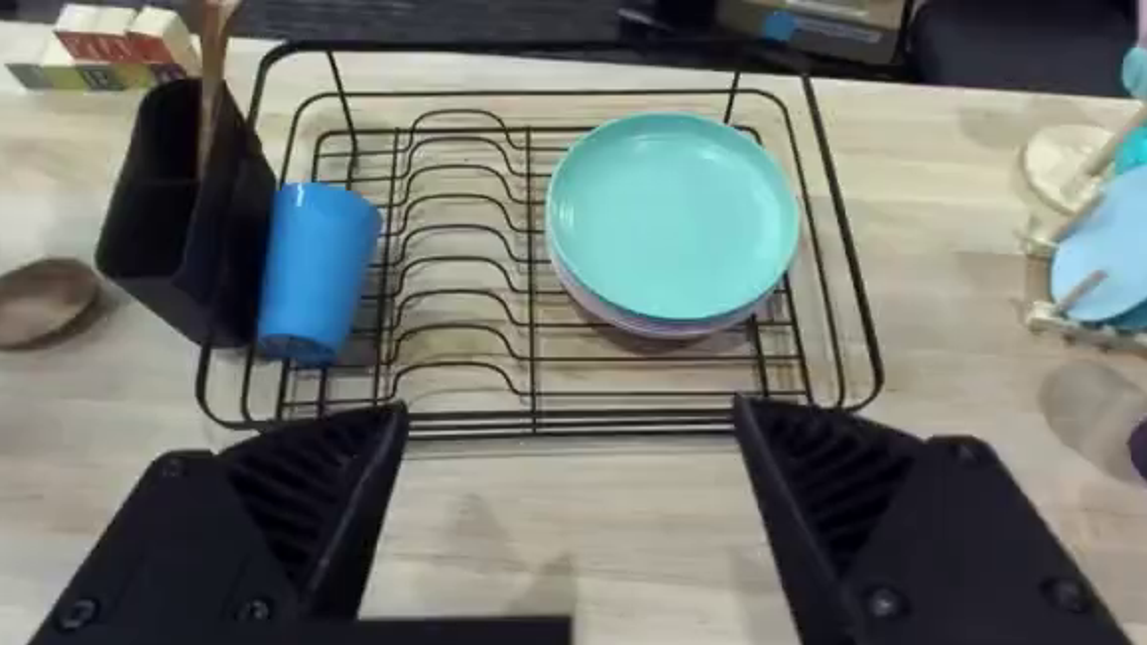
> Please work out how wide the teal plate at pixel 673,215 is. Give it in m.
0.175 meters.
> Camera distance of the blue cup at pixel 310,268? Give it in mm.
463 millimeters.
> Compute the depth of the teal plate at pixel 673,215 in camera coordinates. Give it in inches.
20.6 inches.
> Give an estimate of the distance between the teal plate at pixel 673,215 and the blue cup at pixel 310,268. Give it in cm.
25.3 centimeters.
